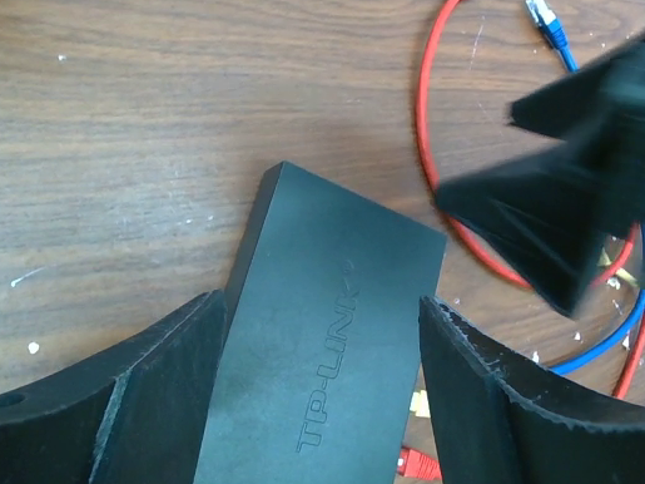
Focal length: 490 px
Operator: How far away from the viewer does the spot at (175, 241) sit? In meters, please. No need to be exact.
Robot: approx. 0.22 meters
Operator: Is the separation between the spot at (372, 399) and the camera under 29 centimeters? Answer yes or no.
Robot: yes
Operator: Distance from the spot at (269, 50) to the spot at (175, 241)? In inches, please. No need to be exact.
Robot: approx. 4 inches
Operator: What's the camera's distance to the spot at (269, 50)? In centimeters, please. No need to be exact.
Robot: approx. 25 centimeters
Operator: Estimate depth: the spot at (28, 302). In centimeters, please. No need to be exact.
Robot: approx. 19 centimeters
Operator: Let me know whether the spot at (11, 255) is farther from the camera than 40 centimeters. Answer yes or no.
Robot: no
